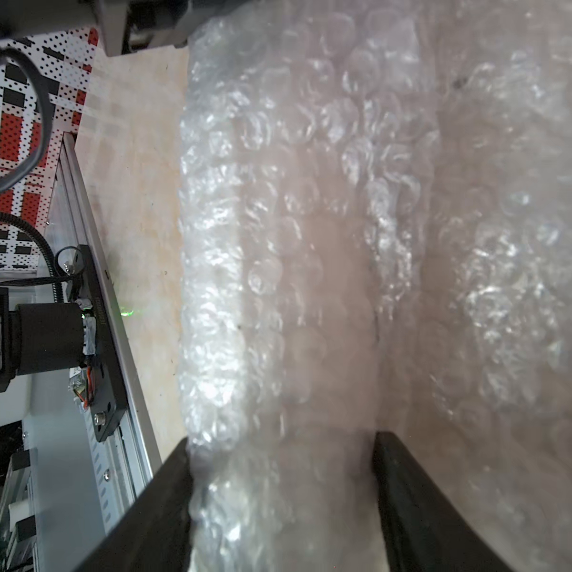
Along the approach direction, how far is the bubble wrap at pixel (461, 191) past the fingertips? Roughly 3.9 cm ahead of the tips.
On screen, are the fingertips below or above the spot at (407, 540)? The fingertips appear above the spot at (407, 540) in the 2D image.
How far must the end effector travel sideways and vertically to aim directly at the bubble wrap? 5.4 cm to the right and 6.7 cm up, roughly.
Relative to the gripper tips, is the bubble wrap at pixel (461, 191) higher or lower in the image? In the image, the bubble wrap at pixel (461, 191) appears higher than the gripper tips.
